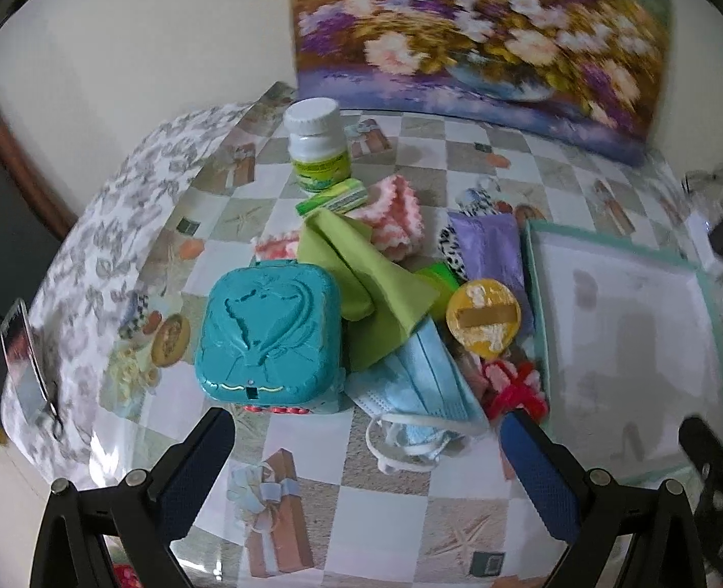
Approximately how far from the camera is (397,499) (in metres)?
0.18

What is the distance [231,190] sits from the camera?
34.9 cm

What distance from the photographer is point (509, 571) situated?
0.14 m

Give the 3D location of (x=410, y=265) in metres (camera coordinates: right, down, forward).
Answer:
(0.044, -0.026, 0.278)

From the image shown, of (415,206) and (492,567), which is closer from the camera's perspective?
(492,567)

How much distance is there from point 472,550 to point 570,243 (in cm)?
29.2

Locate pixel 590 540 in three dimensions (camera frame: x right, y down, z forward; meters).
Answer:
(0.049, 0.051, 0.037)

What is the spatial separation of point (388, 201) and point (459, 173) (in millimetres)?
124

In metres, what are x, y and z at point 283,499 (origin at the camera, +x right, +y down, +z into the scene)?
(-0.057, 0.146, 0.184)

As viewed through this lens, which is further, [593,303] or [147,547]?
[593,303]

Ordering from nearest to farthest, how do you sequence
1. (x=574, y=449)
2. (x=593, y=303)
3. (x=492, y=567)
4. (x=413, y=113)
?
(x=492, y=567)
(x=574, y=449)
(x=593, y=303)
(x=413, y=113)

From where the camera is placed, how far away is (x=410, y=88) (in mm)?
396

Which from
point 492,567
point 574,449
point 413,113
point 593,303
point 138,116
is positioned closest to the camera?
point 492,567

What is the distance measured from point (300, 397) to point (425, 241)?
0.656 feet

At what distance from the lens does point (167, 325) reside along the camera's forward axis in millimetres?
255

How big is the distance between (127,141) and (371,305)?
856mm

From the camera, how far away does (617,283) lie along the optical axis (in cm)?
24.9

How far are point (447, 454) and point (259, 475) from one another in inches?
5.48

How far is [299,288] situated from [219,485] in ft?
0.55

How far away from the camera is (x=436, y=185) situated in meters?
0.33

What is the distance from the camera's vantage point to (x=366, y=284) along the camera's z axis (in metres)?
0.22

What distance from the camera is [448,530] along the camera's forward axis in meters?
0.16

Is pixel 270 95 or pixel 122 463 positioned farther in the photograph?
pixel 270 95
